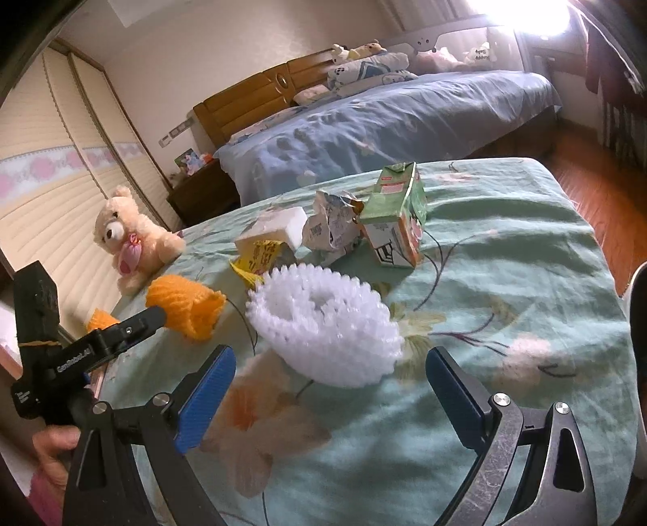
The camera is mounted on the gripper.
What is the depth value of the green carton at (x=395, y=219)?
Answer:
That's 15 cm.
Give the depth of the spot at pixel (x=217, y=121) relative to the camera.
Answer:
It's roughly 178 cm from the lens.
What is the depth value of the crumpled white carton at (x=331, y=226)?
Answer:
I'd estimate 20 cm.
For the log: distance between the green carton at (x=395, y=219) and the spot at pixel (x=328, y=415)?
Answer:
My estimate is 13 cm.
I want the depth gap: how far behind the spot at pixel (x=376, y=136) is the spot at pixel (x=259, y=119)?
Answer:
144 cm, approximately.
